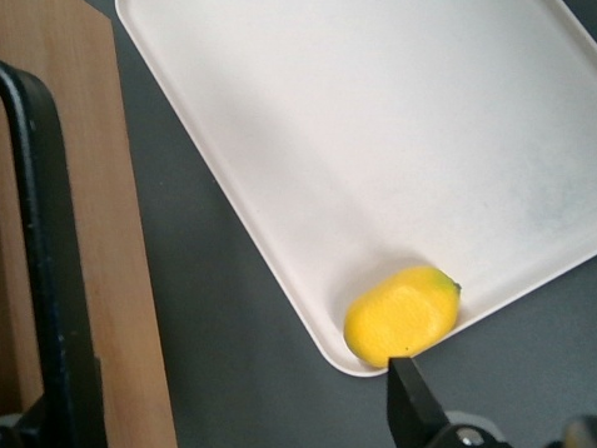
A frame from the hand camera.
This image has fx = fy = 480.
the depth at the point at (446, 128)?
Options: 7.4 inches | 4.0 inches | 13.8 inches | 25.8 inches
13.8 inches
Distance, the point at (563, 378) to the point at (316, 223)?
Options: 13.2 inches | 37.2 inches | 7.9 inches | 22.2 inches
7.9 inches
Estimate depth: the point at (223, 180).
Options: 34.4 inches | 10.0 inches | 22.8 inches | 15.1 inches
15.1 inches
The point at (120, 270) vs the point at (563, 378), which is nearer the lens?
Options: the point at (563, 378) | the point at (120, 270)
the point at (120, 270)
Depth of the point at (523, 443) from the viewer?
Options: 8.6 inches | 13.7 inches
13.7 inches
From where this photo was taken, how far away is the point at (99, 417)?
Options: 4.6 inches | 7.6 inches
4.6 inches
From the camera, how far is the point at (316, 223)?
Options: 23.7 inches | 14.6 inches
14.6 inches
